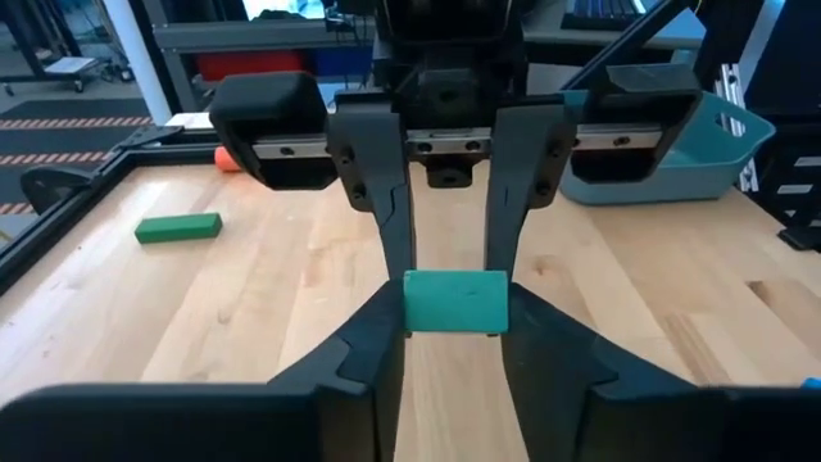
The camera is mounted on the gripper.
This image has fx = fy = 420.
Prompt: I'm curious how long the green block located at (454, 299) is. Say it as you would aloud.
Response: one inch

